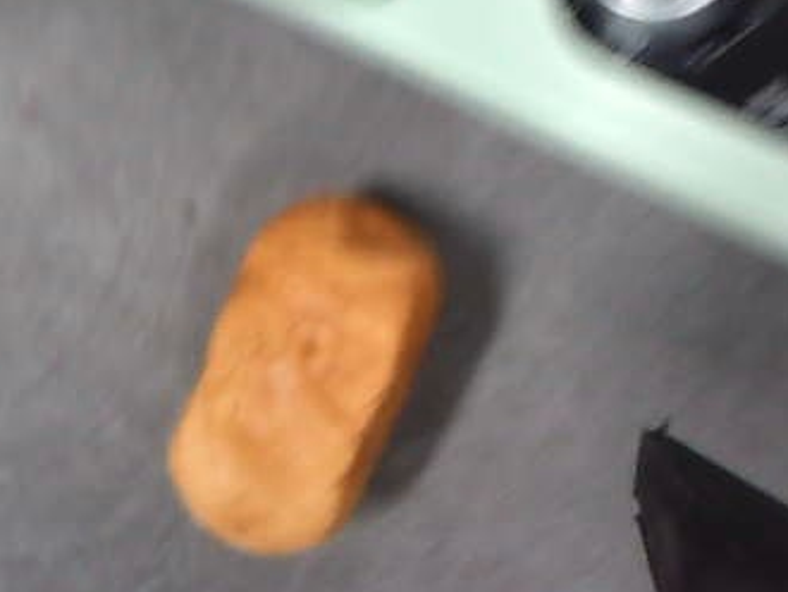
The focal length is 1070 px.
What is the forward (approach-axis) distance from the jaw tips to the oval orange-brown potato? Round it. Tell me briefly. Answer: Approximately 12 centimeters.
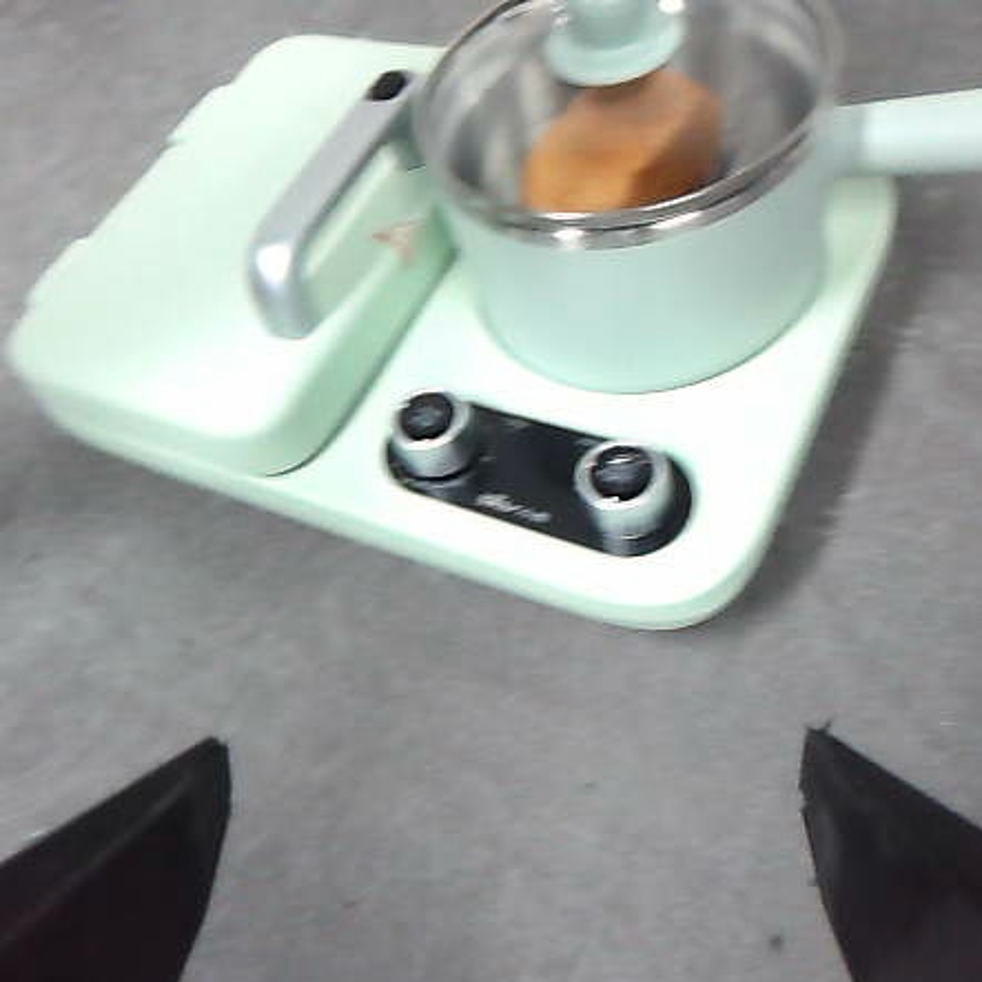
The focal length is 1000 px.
What is the forward (approach-axis) distance from the jaw tips to the potato at column 617, row 147? Round it. Tell me briefly. Answer: Approximately 29 centimeters.
